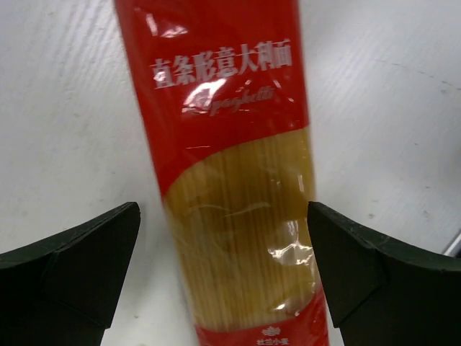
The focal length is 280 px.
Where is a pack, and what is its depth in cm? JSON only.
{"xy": [230, 108], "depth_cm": 12.3}
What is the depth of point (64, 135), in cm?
14.4
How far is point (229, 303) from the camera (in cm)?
15.7
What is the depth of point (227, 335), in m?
0.165
